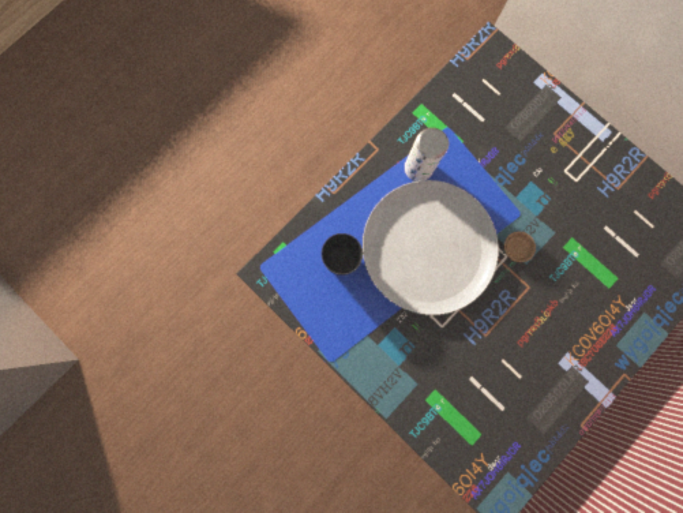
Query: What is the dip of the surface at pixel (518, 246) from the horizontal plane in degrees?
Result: 0
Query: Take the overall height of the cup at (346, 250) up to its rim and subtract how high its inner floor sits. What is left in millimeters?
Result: 90
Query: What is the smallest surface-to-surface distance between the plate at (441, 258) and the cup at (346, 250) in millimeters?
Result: 11
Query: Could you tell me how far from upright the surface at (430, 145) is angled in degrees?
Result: 89
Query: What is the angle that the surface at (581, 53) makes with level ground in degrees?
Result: 90
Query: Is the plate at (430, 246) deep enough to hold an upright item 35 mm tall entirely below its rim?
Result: No.
